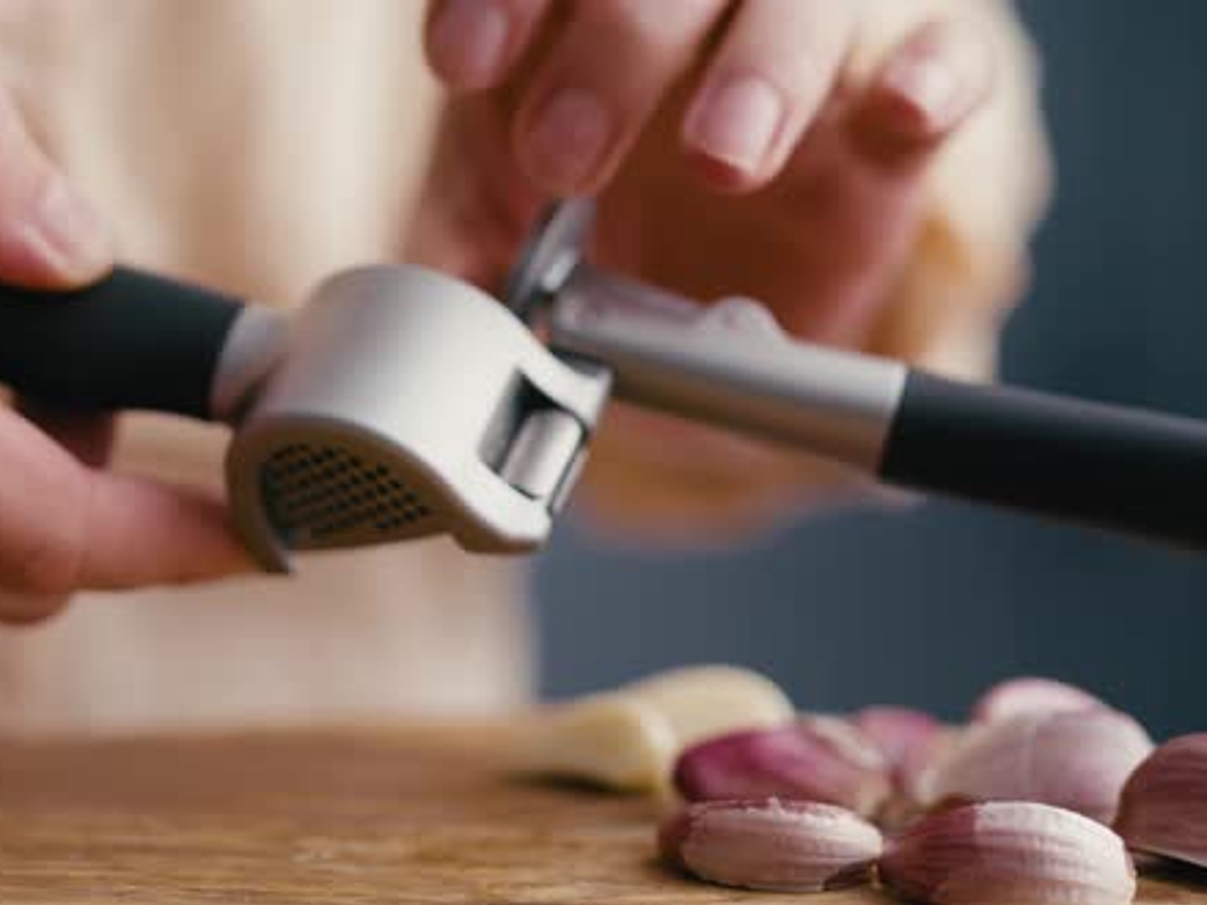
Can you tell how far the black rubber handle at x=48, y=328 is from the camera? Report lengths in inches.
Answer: ~13.8 inches
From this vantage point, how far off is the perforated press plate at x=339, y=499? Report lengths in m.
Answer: ~0.337 metres
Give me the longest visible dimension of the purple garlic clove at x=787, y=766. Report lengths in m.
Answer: ~0.027 metres
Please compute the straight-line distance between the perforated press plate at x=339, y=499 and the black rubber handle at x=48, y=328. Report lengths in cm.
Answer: ~4.4 centimetres
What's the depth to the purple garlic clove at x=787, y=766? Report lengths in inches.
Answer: ~14.2 inches
